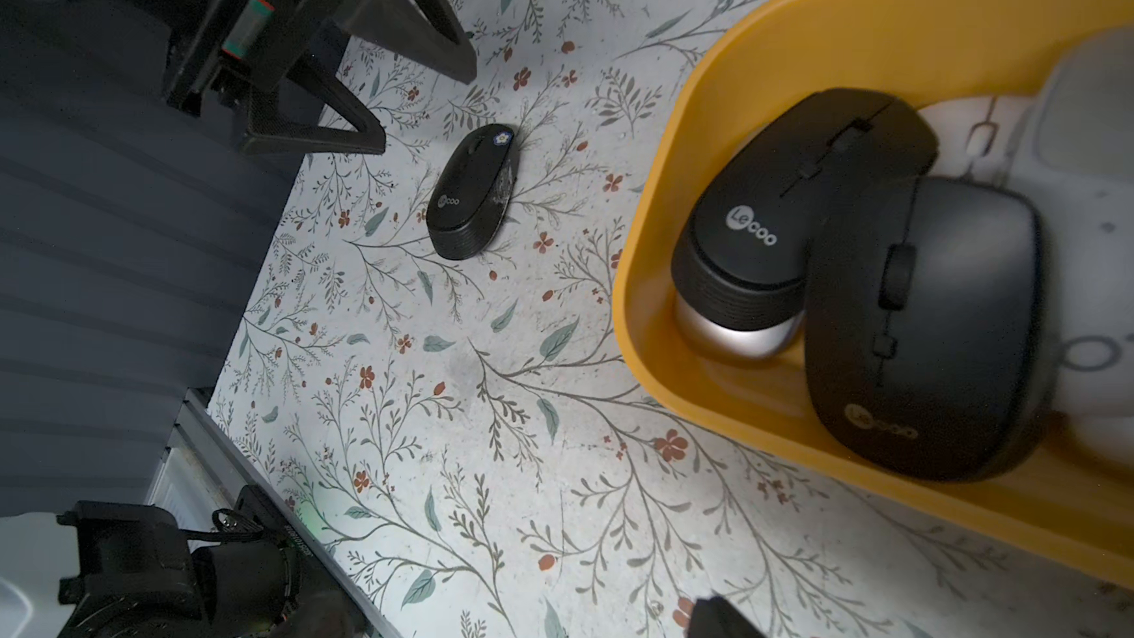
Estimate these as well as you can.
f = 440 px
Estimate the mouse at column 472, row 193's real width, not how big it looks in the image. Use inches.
~2.2 inches.
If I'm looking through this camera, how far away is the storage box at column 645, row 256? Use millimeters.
~192 millimeters.
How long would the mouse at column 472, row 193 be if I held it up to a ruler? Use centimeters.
~9.8 centimeters.
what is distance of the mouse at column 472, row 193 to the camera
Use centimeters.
~30.2 centimeters.
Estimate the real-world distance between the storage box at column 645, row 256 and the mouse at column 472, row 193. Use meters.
~0.156 meters.
